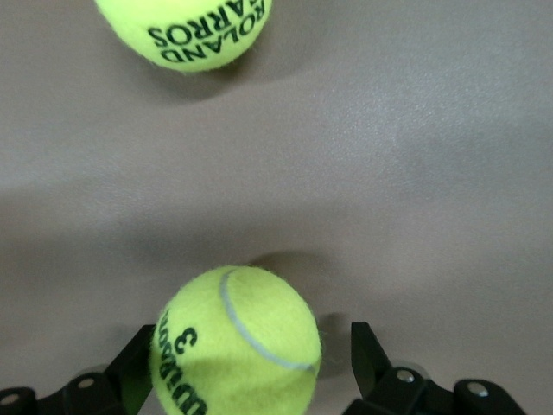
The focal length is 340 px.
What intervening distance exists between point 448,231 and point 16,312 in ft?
0.738

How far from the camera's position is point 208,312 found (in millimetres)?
113

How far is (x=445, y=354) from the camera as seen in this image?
0.162 metres

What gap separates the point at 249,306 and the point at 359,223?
0.072 meters

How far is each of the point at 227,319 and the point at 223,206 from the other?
0.066 meters

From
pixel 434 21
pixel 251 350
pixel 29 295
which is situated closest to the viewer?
pixel 251 350

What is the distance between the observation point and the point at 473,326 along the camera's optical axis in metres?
0.160

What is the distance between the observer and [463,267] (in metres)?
0.159

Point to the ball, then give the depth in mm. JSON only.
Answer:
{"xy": [235, 347], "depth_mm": 108}

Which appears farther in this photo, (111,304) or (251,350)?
(111,304)

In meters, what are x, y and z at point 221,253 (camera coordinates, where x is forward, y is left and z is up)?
(0.166, 0.028, -0.022)

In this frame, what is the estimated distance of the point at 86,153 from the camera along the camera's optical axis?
167mm

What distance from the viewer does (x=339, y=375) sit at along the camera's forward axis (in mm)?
166

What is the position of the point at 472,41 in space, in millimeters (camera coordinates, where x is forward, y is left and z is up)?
(152, -89, 76)

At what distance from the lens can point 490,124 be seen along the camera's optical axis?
153mm

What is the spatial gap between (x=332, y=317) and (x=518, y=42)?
0.503ft

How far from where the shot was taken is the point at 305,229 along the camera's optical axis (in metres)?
0.163

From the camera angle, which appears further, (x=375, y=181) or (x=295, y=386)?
(x=375, y=181)
